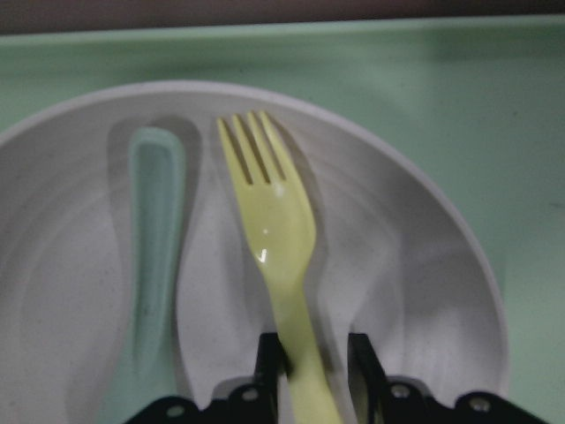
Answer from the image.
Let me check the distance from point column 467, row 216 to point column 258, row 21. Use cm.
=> ~10 centimetres
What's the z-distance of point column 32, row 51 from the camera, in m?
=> ~0.13 metres
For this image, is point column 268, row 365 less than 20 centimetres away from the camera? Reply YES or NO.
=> YES
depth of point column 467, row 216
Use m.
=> ~0.15 metres
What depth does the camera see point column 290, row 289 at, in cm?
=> ~14 centimetres
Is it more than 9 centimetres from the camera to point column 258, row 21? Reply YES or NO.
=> YES
